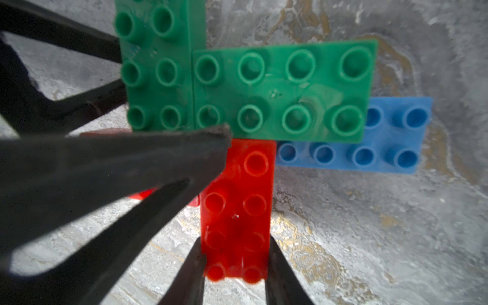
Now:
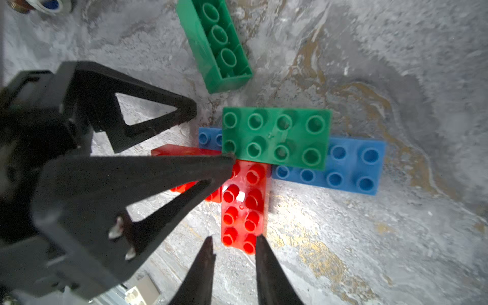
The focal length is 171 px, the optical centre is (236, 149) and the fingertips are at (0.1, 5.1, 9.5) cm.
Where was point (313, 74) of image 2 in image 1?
[315, 21]
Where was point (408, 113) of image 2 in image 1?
[431, 77]
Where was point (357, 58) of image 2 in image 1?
[374, 0]
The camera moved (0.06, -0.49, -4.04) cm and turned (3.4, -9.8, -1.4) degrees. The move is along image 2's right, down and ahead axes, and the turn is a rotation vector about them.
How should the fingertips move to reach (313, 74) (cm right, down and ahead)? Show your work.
Same point in image 1: (315, 21)
Lens distortion: small
Corrected for the turn = (315, 21) rotated by (-3.4, 9.8, 1.4) degrees = (353, 27)
Disparity in y = 27 - 74 = -47 px
Pixels from centre = 27 - 149 = -122 px
Depth = (focal length × move down - pixels from centre × move ahead) / disparity = (171 × (-0.49) - (-122) × (-4.04)) / (-47) = (-83.79 - 492.88) / (-47) = -576.67 / (-47) = 12.3 cm
Right of the camera ≈ 5.6 cm
Down from the camera ≈ -5.0 cm
From the fingertips = (right, down, depth) - fingertips = (5.6, -5.0, 12.3) - (0.1, 5.1, 9.5) = (5.5, -10.1, 2.8) cm
Between the fingers? no
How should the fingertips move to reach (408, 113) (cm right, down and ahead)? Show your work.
Same point in image 1: (431, 77)
Lens distortion: small
Corrected for the turn = (431, 77) rotated by (-3.4, 9.8, 1.4) degrees = (511, 78)
Disparity in x = 511 - 408 = 103 px
Pixels from centre = 511 - 236 = 275 px
Depth = (focal length × move right - pixels from centre × move ahead) / disparity = (171 × 0.06 - 275 × (-4.04)) / 103 = (10.26 - (-1111)) / 103 = 1121.26 / 103 = 10.9 cm
Right of the camera ≈ 11.0 cm
Down from the camera ≈ -2.1 cm
From the fingertips = (right, down, depth) - fingertips = (11.0, -2.1, 10.9) - (0.1, 5.1, 9.5) = (10.9, -7.2, 1.4) cm
Between the fingers? no
